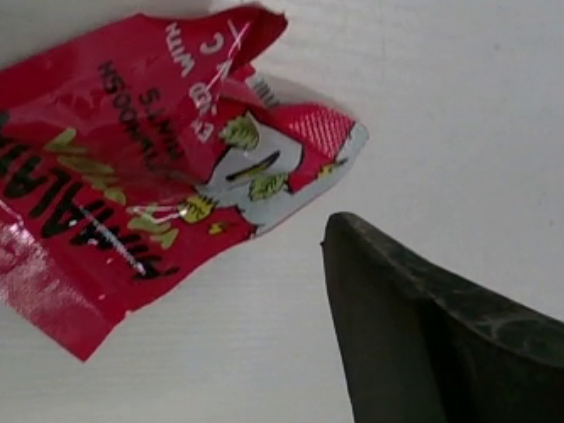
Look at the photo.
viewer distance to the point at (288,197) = 7.2 inches
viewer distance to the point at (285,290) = 8.4 inches
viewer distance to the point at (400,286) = 4.0 inches
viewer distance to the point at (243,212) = 7.2 inches
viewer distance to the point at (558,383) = 2.5 inches
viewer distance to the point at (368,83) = 7.0 inches
